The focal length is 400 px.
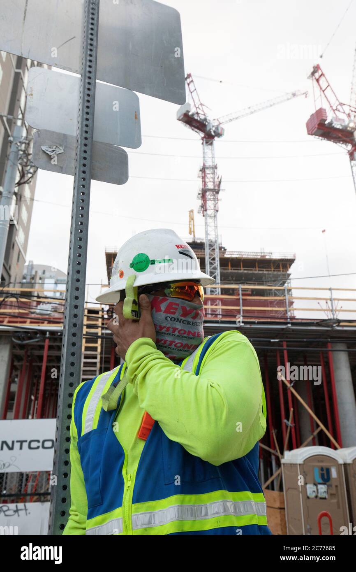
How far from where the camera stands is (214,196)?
4875 centimetres

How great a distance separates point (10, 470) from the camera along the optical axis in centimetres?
877

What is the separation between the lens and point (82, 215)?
207 cm

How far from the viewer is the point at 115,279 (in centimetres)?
220

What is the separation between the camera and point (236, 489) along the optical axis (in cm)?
154

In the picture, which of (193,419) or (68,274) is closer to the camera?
(193,419)

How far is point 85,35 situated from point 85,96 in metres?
0.36

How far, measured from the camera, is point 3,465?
347 inches

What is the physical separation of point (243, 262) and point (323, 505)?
38405mm

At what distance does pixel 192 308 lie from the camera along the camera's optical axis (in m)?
1.92

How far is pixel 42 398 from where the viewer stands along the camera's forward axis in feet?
46.3

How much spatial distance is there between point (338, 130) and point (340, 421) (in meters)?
41.3

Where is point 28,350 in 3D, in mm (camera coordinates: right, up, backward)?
(-6044, -2619, -16203)

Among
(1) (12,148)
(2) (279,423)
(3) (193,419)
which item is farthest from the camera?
(2) (279,423)

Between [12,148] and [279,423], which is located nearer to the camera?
[12,148]

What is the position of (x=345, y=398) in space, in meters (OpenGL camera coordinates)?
(5.94, -4.00, -14.20)

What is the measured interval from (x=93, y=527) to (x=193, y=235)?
61.3 meters

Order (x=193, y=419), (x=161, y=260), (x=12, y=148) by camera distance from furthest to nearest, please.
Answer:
(x=12, y=148) → (x=161, y=260) → (x=193, y=419)

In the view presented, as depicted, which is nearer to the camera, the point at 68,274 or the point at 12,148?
the point at 68,274

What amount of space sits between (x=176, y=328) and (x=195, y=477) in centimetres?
64

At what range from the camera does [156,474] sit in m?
1.49

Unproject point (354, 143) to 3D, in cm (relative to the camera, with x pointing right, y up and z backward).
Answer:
(2025, 1633, -4594)

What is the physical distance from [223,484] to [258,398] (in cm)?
38
